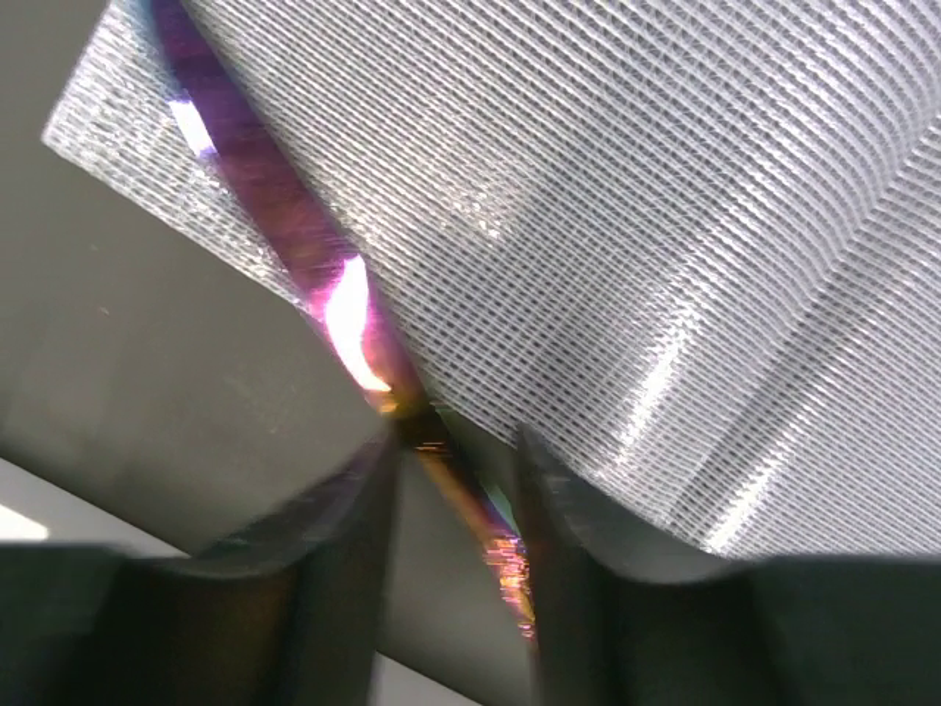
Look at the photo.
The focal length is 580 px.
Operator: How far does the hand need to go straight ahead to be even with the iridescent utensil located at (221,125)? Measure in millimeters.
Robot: Around 43 mm
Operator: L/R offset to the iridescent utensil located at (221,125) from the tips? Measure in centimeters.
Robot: 5.3 cm to the left
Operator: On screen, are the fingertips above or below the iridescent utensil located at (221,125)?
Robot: Below
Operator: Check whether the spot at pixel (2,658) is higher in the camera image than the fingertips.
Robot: No
